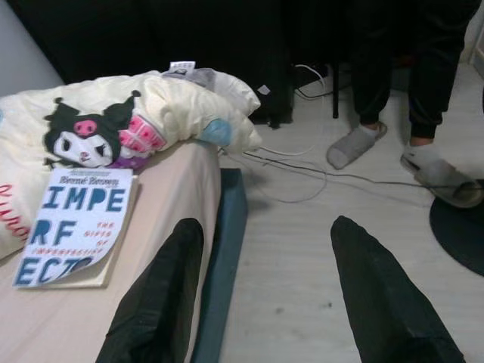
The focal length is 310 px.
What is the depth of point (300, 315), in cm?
82.2
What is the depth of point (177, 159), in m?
0.639
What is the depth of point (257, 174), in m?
1.194
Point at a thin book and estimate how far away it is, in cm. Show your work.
Position in the image: (71, 228)
Opposite edges: (59, 280), (99, 168)
Apparent span = sqrt((99 - 59)**2 + (280 - 168)**2) = 119 px
True span ~ 19.5 cm
Distance = focal length * true span / apparent span = 310 * 19.5 / 119 = 50.8 cm
